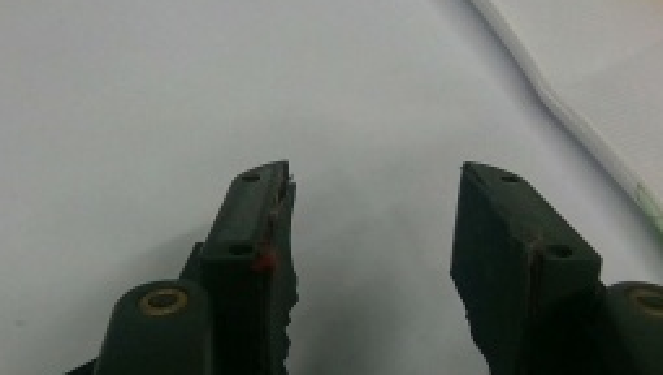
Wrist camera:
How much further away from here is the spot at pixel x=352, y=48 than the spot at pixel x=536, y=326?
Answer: 9.1 cm
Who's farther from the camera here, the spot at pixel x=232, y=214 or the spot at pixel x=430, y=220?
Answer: The spot at pixel x=430, y=220
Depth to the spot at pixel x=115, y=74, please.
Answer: 16.0 cm
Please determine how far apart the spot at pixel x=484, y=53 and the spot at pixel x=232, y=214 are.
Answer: 11.1 cm
